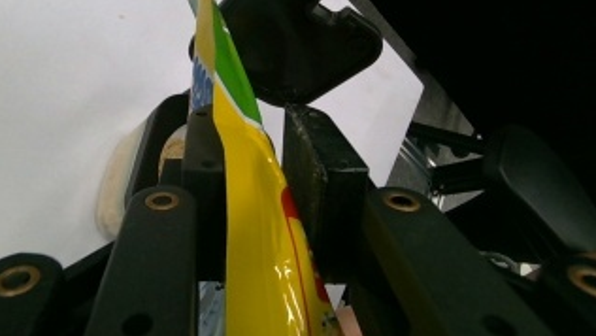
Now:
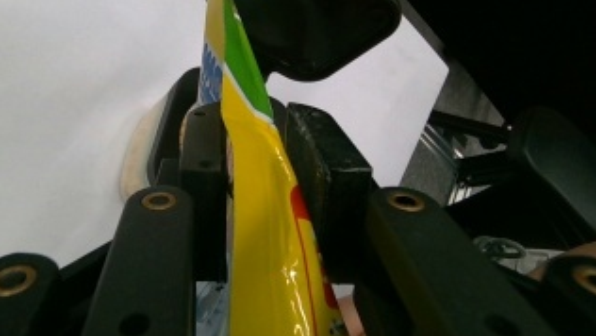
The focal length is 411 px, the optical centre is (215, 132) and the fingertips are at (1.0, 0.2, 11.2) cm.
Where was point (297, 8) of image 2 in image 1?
[278, 37]
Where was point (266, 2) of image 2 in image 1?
[247, 30]
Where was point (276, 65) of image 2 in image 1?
[257, 91]
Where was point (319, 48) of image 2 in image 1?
[300, 75]
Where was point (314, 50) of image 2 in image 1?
[295, 77]
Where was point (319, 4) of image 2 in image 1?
[301, 33]
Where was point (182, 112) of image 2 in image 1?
[162, 135]
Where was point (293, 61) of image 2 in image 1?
[274, 88]
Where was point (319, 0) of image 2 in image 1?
[301, 30]
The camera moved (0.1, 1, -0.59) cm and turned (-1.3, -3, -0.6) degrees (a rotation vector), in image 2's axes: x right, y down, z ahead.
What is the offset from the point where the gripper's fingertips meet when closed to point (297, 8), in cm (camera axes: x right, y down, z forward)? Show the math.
In image 1: (278, 37)
Lens distortion: small
Corrected for the turn = (278, 37) rotated by (1.3, 3, 0.6) degrees = (302, 27)
Shift in y = 27 - 8 = 19 px
Pixels from centre = 27 - 132 = -105 px
Depth = (focal length × move down - pixels from centre × move ahead) / shift = (411 × 1 - (-105) × (-0.59)) / 19 = (411 - 61.95) / 19 = 349.05 / 19 = 18.4 cm
Right of the camera = (x - centre x) × depth / focal length = (297 - 215) × 18.4 / 411 = 3.7 cm
Down from the camera = (y - centre y) × depth / focal length = (8 - 132) × 18.4 / 411 = -5.6 cm
From the fingertips = (right, down, depth) - fingertips = (3.7, -5.6, 18.4) - (1.0, 0.2, 11.2) = (2.7, -5.8, 7.2) cm
Would closing now pinch that exact spot? no
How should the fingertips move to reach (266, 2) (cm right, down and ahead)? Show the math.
In image 1: (247, 30)
Lens distortion: small
Corrected for the turn = (247, 30) rotated by (1.3, 3, 0.6) degrees = (270, 20)
Shift in y = 20 - 2 = 18 px
Pixels from centre = 20 - 132 = -112 px
Depth = (focal length × move down - pixels from centre × move ahead) / shift = (411 × 1 - (-112) × (-0.59)) / 18 = (411 - 66.08) / 18 = 344.92 / 18 = 19.2 cm
Right of the camera = (x - centre x) × depth / focal length = (266 - 215) × 19.2 / 411 = 2.4 cm
Down from the camera = (y - centre y) × depth / focal length = (2 - 132) × 19.2 / 411 = -6.1 cm
From the fingertips = (right, down, depth) - fingertips = (2.4, -6.1, 19.2) - (1.0, 0.2, 11.2) = (1.4, -6.3, 8.0) cm
Would closing now pinch that exact spot? no
